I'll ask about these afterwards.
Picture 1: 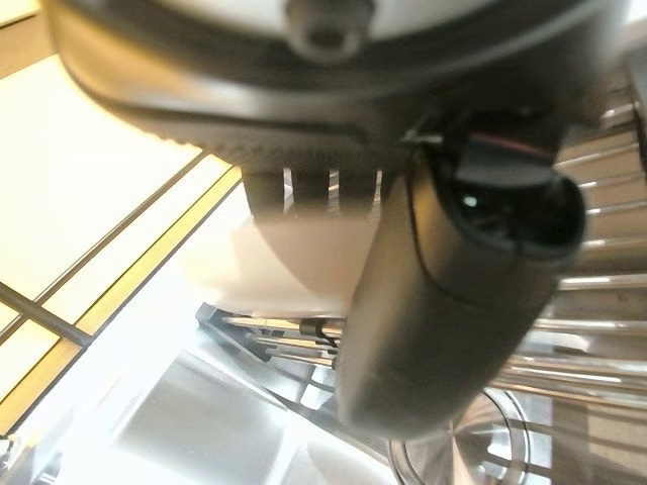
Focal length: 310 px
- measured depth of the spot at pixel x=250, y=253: 118 mm.
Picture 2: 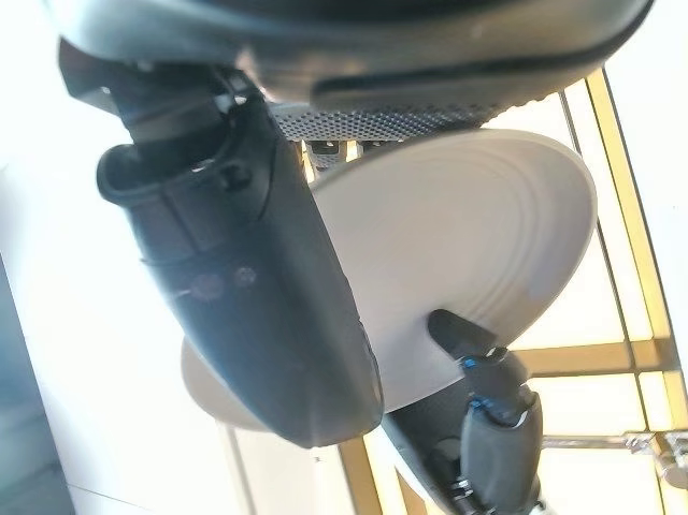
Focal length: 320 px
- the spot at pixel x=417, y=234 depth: 143 mm.
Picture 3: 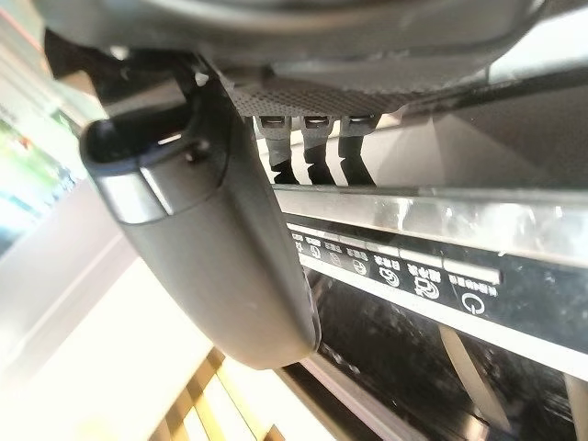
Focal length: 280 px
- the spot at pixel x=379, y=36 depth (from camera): 49 mm.
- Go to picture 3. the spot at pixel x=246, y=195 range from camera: 62 mm.
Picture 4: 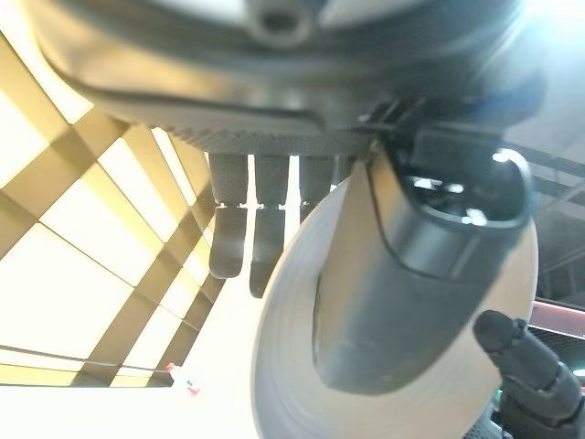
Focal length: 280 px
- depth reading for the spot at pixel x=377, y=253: 63 mm.
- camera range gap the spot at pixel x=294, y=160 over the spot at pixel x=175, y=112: 71 mm.
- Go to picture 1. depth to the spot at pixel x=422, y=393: 68 mm.
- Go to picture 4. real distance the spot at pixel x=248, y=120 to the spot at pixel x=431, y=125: 39 mm.
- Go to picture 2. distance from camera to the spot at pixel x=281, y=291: 67 mm.
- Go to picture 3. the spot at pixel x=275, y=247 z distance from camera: 73 mm.
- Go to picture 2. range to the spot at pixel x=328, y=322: 75 mm.
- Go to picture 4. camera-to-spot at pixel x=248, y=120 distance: 61 mm.
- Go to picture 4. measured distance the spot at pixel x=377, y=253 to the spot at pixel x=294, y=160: 81 mm.
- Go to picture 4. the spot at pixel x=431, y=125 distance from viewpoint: 55 mm.
